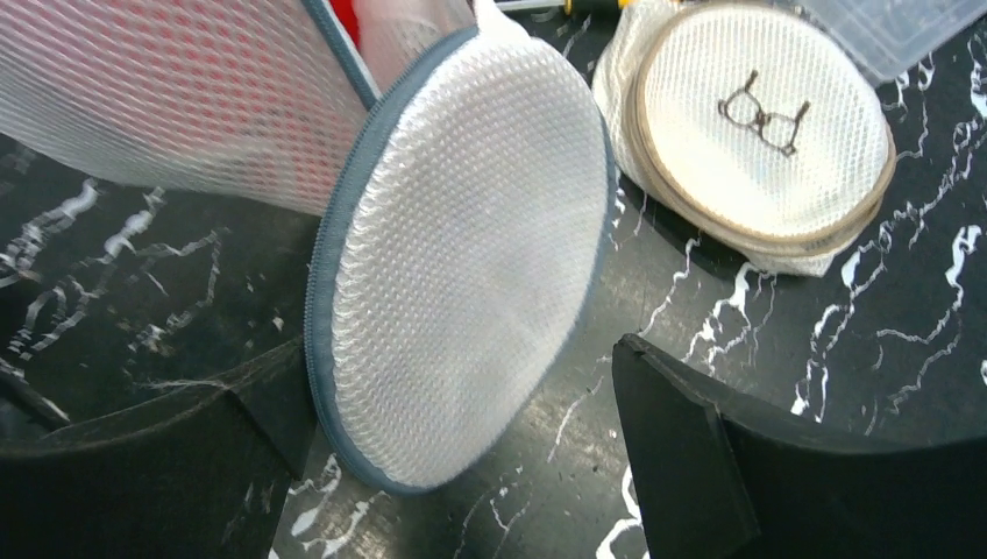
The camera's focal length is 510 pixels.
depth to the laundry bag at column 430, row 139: 11 cm
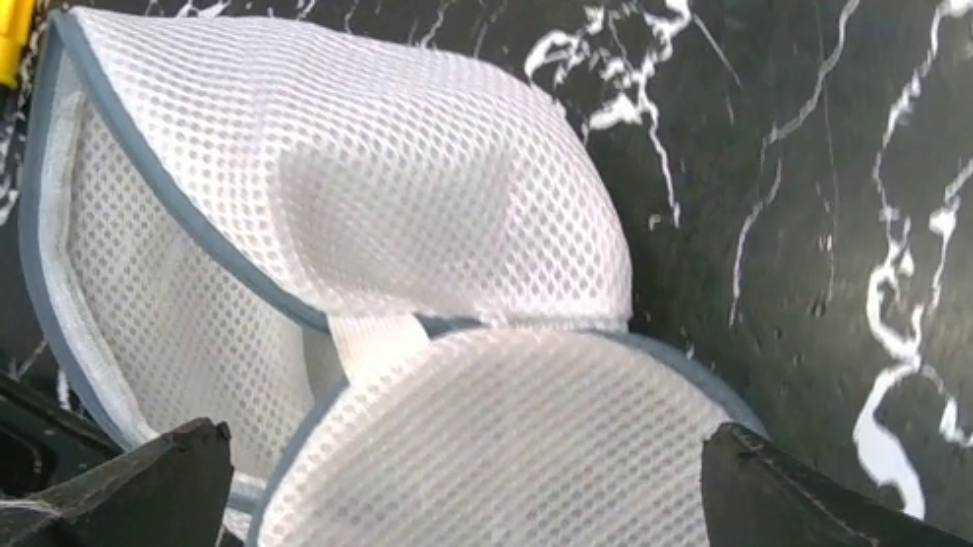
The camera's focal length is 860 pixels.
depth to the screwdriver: 46 cm
